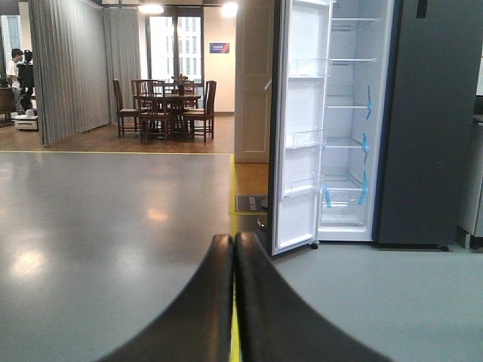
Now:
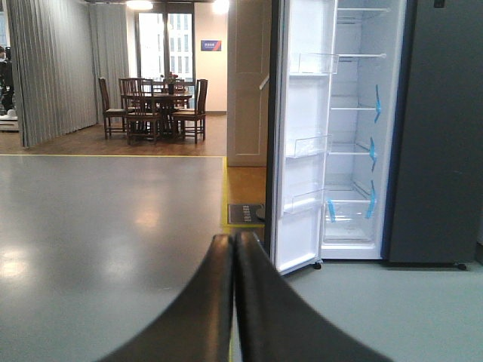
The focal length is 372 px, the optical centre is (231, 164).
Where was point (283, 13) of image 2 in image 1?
[283, 25]
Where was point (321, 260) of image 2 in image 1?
[318, 241]
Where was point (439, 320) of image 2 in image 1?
[418, 289]
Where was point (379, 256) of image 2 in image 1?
[370, 238]
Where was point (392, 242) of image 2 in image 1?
[381, 225]
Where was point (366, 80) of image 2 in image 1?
[360, 81]
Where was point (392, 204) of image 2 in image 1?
[381, 192]
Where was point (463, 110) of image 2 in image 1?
[443, 108]
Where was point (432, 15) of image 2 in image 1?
[414, 24]
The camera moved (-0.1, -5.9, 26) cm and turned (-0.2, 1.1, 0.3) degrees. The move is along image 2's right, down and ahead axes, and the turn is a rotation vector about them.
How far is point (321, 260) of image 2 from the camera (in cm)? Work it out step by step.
In image 1: (318, 241)
Lens distortion: small
With the camera's turn undone = (318, 241) rotated by (0.2, -1.1, -0.3) degrees = (311, 239)
Parallax in y = 239 - 260 = -21 px
Pixels from centre = 239 - 164 = 75 px
Depth = (focal length · move down - pixels from centre · move ahead) / parallax = (372 · (-5.9) - 75 · 26) / (-21) = (-2194.8 - 1950) / (-21) = -4144.8 / (-21) = 197.4 cm
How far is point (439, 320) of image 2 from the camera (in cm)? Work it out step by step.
In image 1: (418, 289)
Lens distortion: small
With the camera's turn undone = (418, 289) rotated by (0.2, -1.1, -0.3) degrees = (410, 285)
Parallax in y = 285 - 320 = -35 px
Pixels from centre = 285 - 164 = 121 px
Depth = (focal length · move down - pixels from centre · move ahead) / parallax = (372 · (-5.9) - 121 · 26) / (-35) = (-2194.8 - 3146) / (-35) = -5340.8 / (-35) = 152.6 cm
